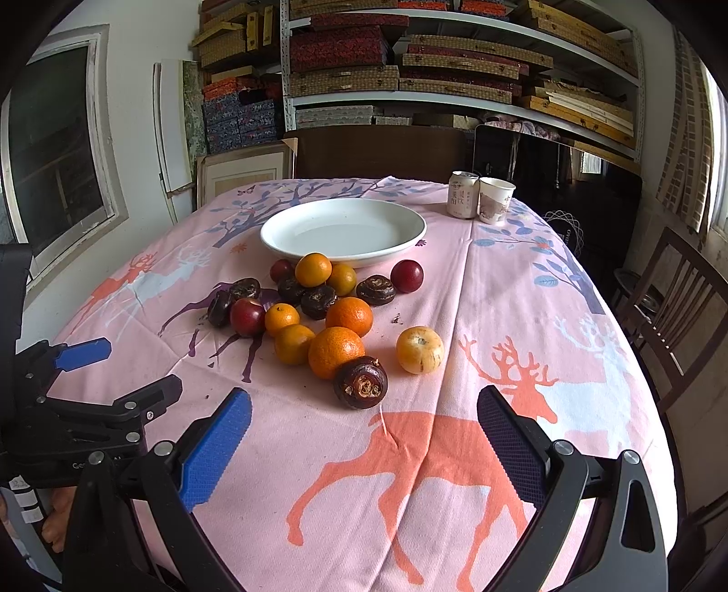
Which way must the camera pan, right or left, for the paper cup to leave the frame without ever passing the middle?
Left
Assuming they are the same real size, which would fill less of this camera's frame, the orange fruit at pixel x=335, y=346 or the paper cup?
The paper cup
Moving from the yellow fruit at pixel x=291, y=344 to the paper cup, does the horizontal pixel coordinate increase?
Yes
Suppose a cable pulls the yellow fruit at pixel x=291, y=344 and the paper cup toward the lens at the same speed. Does the paper cup arrive first?
No
